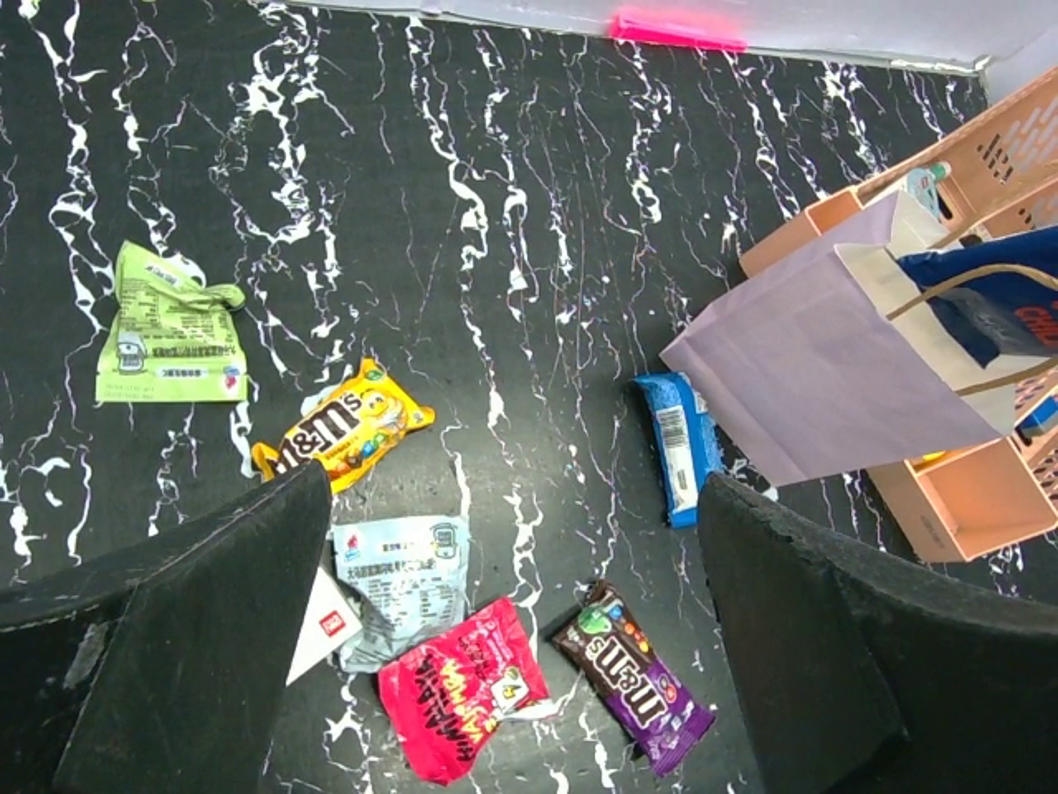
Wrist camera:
So how far away from us is the green packet at pixel (171, 351) in this picture? I need it in m. The green packet at pixel (171, 351) sits about 0.414m away.
Check the length of the red packet at pixel (450, 690). I need it in m. I'd say 0.102m.
How much is the distance from the green packet at pixel (171, 351) to the purple-brown packet at pixel (604, 640)? I need it in m. My estimate is 0.346m.
